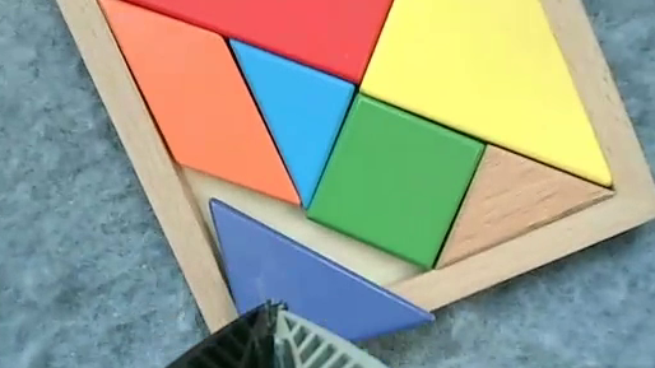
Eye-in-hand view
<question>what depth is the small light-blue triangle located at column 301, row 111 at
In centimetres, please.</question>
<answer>Roughly 14.8 cm</answer>
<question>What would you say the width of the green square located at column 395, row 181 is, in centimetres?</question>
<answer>Roughly 3.5 cm</answer>
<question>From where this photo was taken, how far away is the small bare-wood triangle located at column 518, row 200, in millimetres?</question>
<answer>Roughly 145 mm</answer>
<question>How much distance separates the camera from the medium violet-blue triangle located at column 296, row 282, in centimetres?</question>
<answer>Roughly 14.9 cm</answer>
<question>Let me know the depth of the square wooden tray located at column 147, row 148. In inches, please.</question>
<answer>Roughly 6.0 in</answer>
